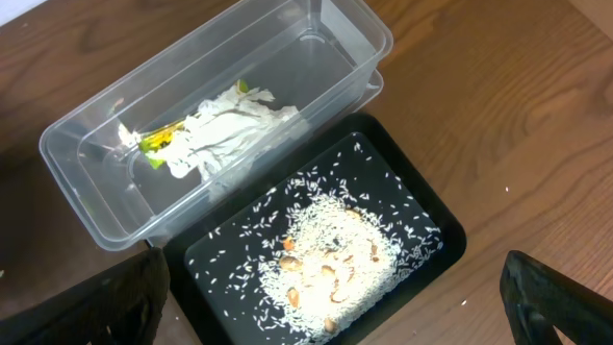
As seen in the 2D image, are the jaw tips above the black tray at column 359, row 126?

No

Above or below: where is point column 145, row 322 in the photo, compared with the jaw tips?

Below

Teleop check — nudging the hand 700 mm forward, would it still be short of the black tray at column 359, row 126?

No

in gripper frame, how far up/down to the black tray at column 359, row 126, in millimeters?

Down 65 mm

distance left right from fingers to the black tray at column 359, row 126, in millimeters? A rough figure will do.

Right 33 mm

